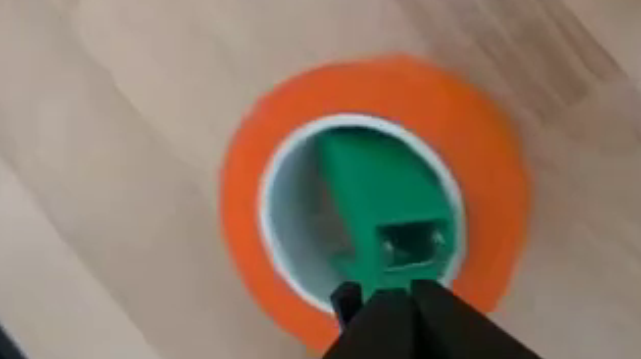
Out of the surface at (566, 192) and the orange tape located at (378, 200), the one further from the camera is the surface at (566, 192).
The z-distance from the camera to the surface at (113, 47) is 171 millimeters.
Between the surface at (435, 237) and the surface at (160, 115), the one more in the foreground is the surface at (435, 237).
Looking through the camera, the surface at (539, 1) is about 130 millimeters away.
